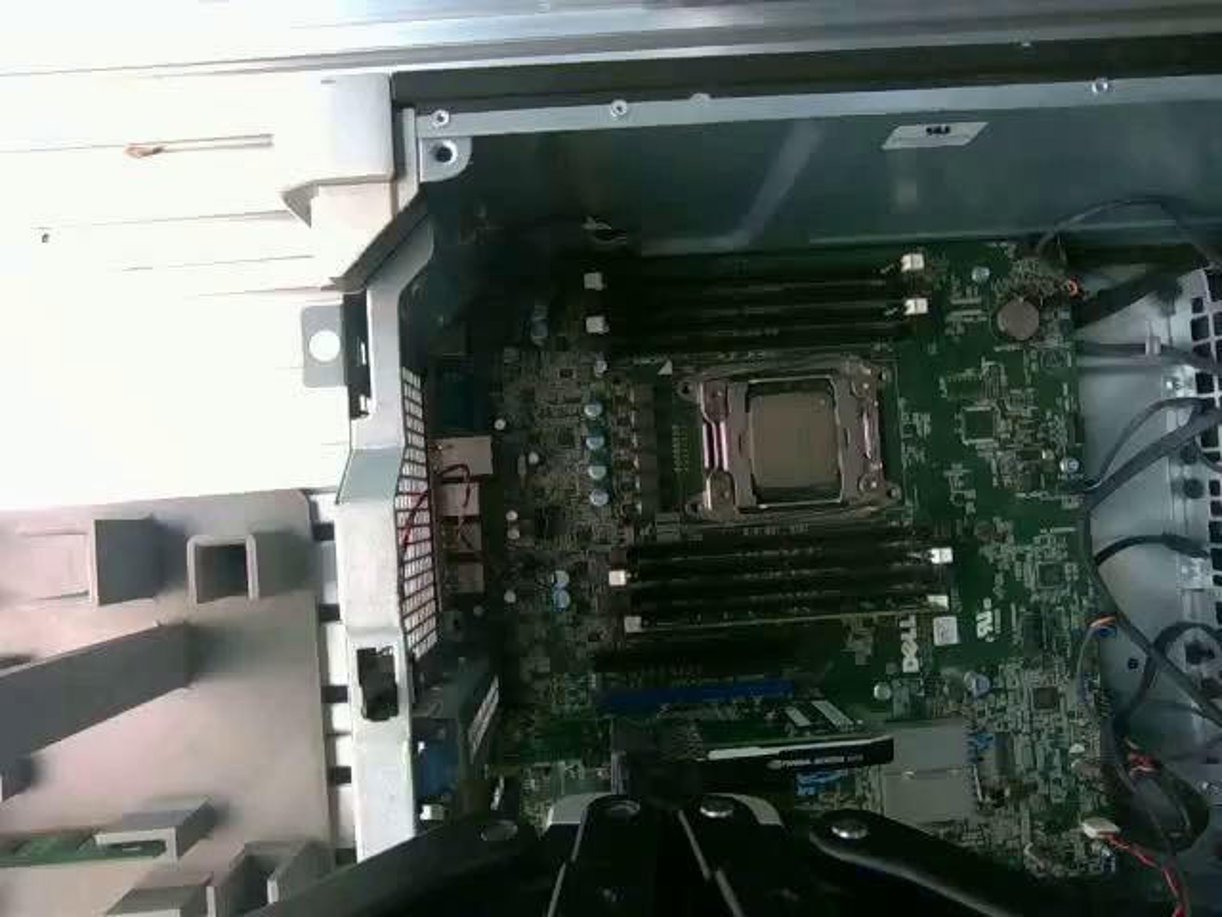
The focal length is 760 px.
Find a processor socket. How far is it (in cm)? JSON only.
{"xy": [791, 430], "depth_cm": 35.4}
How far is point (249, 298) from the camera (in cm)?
37.5
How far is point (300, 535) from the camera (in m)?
0.368
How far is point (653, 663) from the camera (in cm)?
35.3
